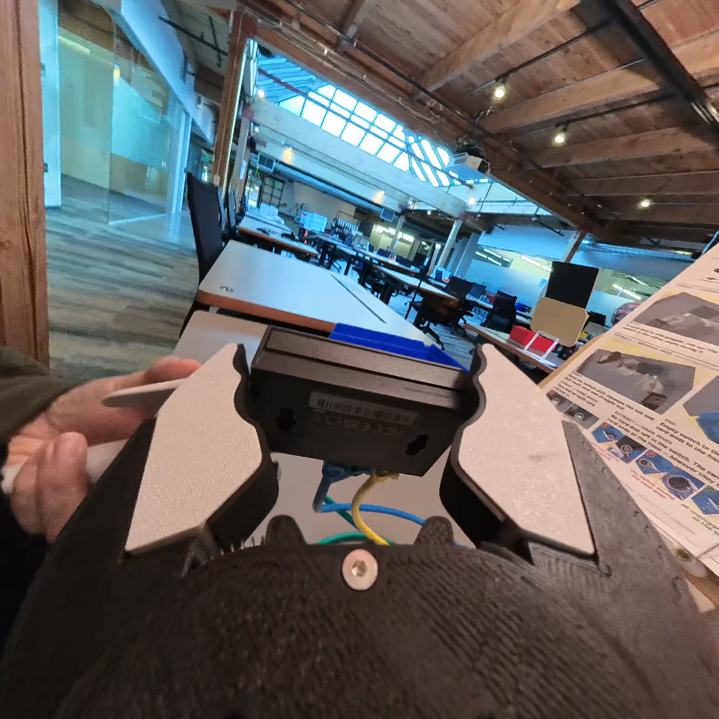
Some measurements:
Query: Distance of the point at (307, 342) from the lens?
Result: The camera is 117 millimeters from the point at (307, 342).
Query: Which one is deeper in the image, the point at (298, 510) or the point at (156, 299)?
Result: Looks like the point at (156, 299).
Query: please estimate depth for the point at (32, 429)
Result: 180 millimeters or so.
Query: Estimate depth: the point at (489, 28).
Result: Roughly 3188 millimeters from the viewpoint.
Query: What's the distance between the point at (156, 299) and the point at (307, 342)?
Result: Somewhere around 3093 millimeters.
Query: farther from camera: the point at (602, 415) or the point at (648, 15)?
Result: The point at (648, 15) lies farther out.
